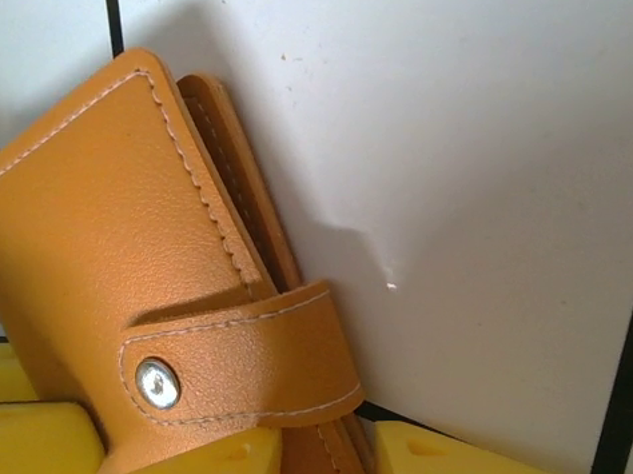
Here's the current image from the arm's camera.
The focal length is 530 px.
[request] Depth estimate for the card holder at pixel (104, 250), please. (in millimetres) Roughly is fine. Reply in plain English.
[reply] It's 95 mm away.
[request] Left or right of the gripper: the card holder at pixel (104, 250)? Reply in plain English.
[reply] Left, I think.
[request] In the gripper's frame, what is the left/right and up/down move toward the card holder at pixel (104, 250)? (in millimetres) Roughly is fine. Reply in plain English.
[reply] Go 41 mm left and 31 mm up.
